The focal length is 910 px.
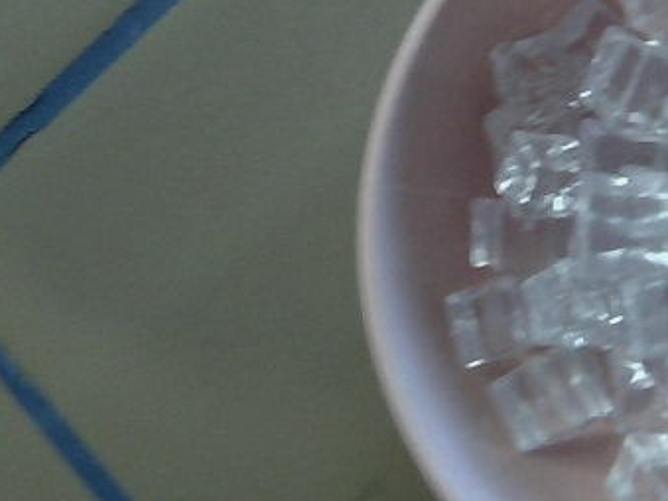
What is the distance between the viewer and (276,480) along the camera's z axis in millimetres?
320

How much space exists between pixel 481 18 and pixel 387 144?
4.5cm

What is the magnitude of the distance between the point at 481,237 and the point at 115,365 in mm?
144

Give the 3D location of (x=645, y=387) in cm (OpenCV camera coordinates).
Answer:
(8.2, 3.6, 23.4)

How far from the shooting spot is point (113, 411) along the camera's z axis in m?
0.331

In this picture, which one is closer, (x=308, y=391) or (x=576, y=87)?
(x=576, y=87)

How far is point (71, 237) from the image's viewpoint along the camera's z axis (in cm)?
33.0

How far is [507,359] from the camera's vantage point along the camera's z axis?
250 millimetres

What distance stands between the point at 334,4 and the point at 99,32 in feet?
0.270

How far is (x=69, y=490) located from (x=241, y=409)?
6.8 cm

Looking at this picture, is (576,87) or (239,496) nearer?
(576,87)

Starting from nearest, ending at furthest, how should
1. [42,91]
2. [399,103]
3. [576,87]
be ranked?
[399,103] < [576,87] < [42,91]

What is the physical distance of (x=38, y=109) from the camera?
329 mm

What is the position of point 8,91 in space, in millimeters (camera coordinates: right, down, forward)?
(-112, -56, 331)

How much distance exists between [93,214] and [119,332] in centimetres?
4.2

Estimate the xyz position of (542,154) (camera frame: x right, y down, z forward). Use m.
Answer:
(0.056, -0.026, 0.240)

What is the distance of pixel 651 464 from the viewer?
240 mm

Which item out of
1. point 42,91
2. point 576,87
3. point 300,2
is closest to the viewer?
point 576,87

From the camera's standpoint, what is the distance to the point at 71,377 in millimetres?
334

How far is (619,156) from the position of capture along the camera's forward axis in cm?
23.2

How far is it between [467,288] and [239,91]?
111 mm

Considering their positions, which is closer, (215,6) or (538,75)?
(538,75)

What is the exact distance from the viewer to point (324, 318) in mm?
312
